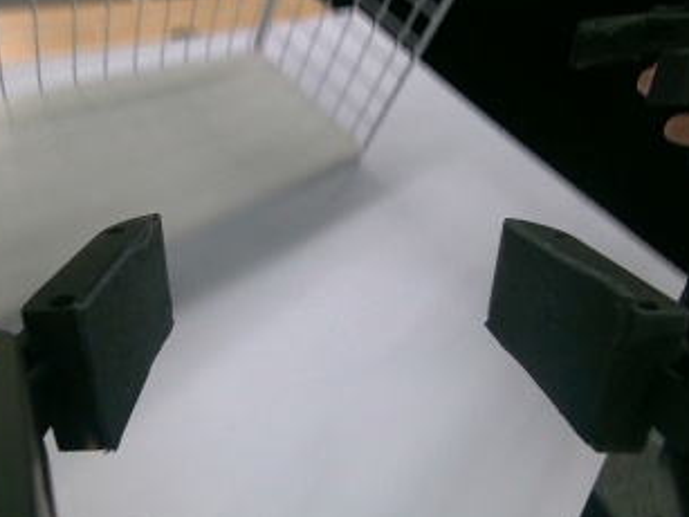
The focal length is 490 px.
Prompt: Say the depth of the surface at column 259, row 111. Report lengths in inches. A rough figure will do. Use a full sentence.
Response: Along the camera's viewing axis, the surface at column 259, row 111 is 16 inches out.

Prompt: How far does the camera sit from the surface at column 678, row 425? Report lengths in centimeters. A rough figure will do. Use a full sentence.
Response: The estimated depth of the surface at column 678, row 425 from the camera is 7 centimeters.

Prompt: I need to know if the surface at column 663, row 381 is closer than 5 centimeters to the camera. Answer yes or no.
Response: no

